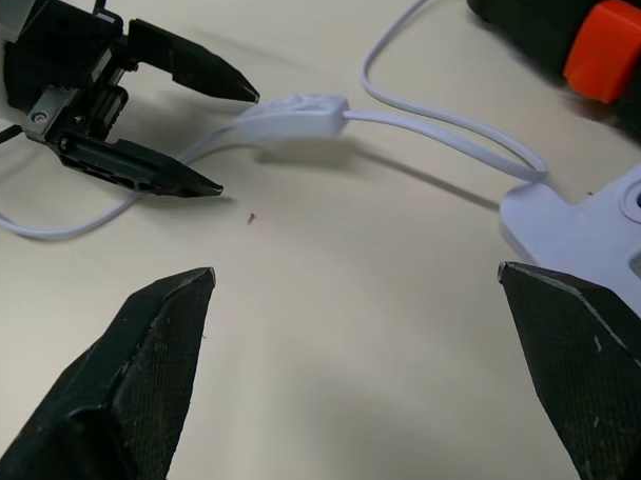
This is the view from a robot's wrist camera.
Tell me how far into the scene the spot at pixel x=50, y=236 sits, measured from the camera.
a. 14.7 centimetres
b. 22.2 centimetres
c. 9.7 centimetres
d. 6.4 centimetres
b
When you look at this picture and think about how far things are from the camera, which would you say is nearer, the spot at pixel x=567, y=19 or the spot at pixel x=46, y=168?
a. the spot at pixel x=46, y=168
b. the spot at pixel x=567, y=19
b
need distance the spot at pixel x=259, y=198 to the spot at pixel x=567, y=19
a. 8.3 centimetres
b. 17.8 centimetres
b
